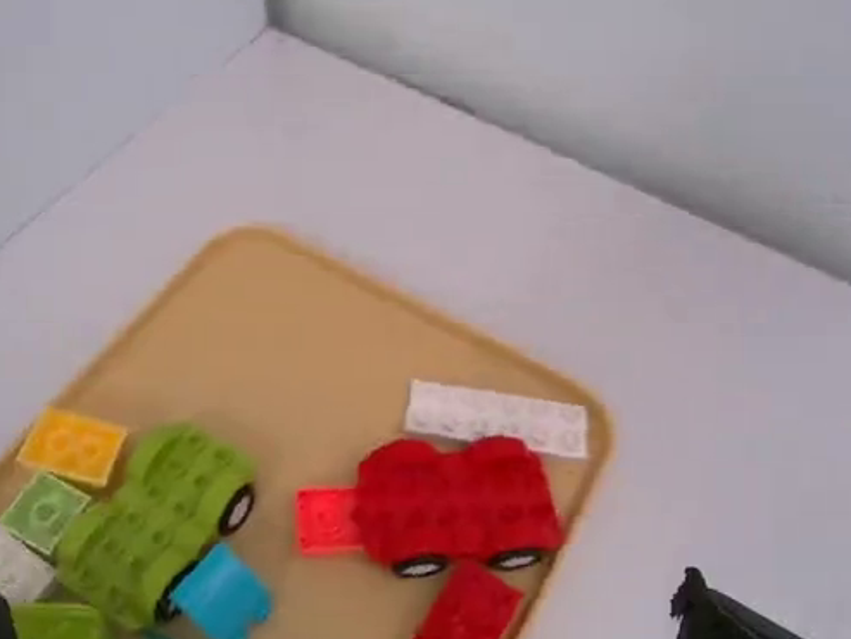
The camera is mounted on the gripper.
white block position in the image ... column 494, row 420
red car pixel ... column 456, row 506
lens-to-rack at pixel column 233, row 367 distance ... not in this picture
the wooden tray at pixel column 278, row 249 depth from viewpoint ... 42.8 cm
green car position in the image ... column 159, row 520
